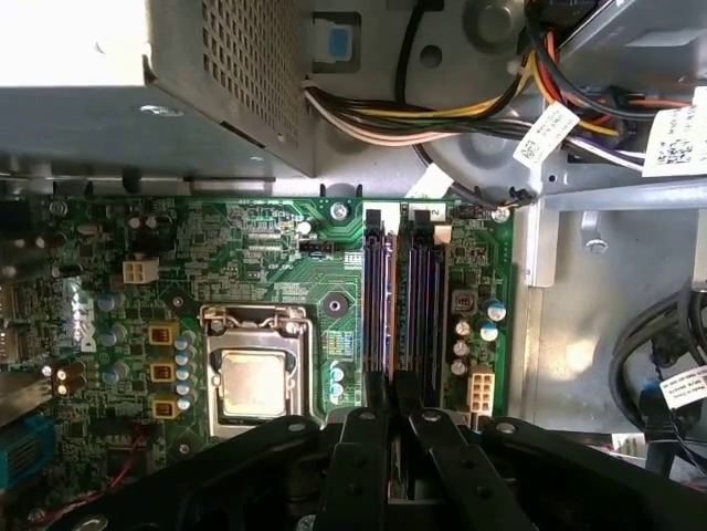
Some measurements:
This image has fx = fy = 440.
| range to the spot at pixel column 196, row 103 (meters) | 0.070 |
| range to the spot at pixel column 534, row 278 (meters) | 0.204 |
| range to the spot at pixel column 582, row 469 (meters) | 0.089 |
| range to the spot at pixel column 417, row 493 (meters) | 0.111 |
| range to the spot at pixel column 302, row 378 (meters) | 0.205 |
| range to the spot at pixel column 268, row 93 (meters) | 0.118 |
